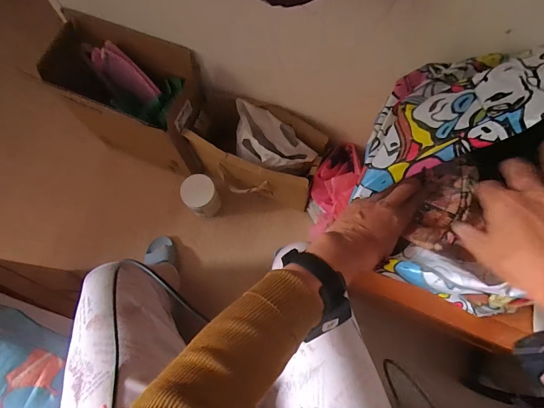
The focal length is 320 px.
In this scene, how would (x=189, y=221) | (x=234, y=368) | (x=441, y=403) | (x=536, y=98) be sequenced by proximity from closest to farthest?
(x=234, y=368) < (x=536, y=98) < (x=441, y=403) < (x=189, y=221)

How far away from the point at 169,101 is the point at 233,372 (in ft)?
2.308

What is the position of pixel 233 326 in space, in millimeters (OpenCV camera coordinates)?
(-33, 104, 272)

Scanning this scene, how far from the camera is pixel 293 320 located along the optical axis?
0.294 metres

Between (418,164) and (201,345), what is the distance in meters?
0.319

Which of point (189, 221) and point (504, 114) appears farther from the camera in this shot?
point (189, 221)

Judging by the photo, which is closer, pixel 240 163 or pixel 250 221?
pixel 240 163

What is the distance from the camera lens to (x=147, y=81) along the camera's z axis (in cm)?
82.8

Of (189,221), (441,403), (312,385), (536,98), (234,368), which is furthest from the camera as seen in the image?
(189,221)

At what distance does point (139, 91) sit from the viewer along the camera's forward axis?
835mm

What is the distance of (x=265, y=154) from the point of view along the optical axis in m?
0.792

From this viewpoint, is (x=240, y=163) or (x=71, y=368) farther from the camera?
(x=240, y=163)

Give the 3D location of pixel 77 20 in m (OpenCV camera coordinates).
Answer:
(-0.499, -0.468, 0.835)

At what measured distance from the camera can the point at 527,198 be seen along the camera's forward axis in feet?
0.910

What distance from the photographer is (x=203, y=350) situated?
0.249 metres

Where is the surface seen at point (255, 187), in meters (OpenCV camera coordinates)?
(-0.047, -0.045, 0.923)

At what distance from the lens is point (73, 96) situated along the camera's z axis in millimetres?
923

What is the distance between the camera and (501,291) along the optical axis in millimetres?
296

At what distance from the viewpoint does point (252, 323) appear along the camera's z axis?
0.276 m

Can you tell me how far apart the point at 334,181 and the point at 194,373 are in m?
0.620

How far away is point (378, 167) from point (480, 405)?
73.5 centimetres

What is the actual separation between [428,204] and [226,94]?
641 millimetres

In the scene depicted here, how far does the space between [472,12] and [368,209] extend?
0.301 m
